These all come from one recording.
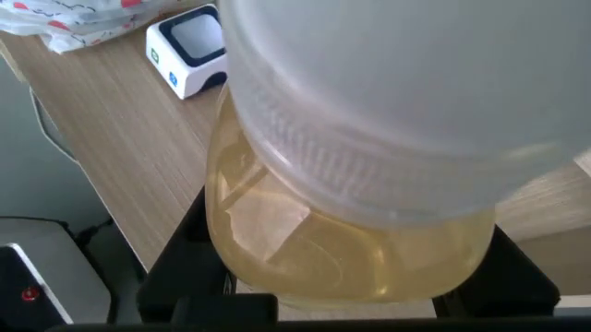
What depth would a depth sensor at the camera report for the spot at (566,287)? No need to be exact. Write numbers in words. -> Thirty-two centimetres.
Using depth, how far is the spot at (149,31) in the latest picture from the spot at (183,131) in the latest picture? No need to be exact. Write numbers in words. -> Fourteen centimetres.
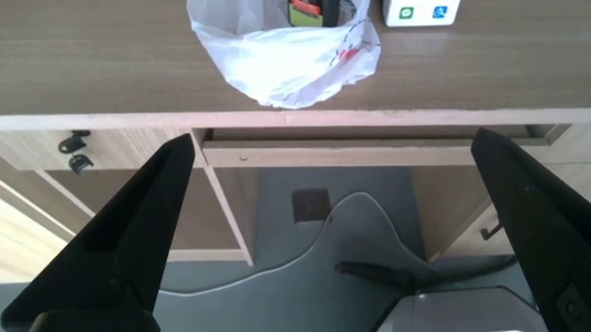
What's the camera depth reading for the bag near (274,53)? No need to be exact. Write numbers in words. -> Thirty-six centimetres.
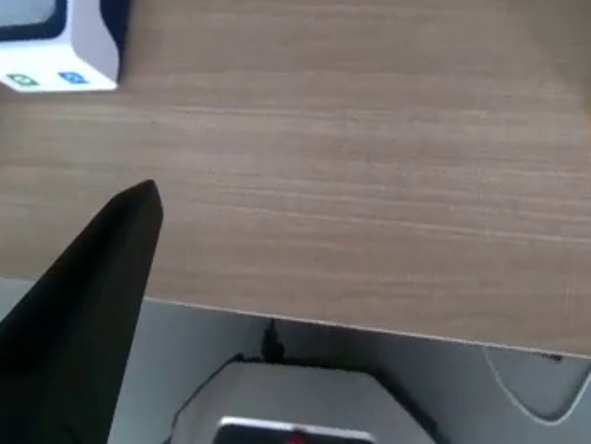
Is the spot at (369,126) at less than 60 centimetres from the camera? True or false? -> True.
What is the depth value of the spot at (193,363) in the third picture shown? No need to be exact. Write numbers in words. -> One hundred fourteen centimetres.
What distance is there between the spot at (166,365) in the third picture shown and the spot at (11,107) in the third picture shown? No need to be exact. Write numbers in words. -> Eighty centimetres.
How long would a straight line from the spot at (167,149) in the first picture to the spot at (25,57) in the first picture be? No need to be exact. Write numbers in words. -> Twenty centimetres.
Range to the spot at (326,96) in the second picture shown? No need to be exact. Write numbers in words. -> Thirty-nine centimetres.
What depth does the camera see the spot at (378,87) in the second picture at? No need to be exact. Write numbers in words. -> Forty-three centimetres.
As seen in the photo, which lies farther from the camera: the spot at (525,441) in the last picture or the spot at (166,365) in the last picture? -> The spot at (166,365) in the last picture.
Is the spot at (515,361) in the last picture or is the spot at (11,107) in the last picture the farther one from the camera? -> The spot at (515,361) in the last picture.
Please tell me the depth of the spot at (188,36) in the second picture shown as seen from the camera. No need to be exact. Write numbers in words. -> Forty-eight centimetres.
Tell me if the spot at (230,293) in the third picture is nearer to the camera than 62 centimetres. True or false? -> True.
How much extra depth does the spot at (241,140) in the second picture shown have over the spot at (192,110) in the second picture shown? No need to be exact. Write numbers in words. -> Eleven centimetres.
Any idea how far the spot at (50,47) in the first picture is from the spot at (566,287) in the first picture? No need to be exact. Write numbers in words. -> Sixty-seven centimetres.
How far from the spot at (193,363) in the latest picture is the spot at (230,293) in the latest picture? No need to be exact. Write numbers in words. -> Eighty-two centimetres.
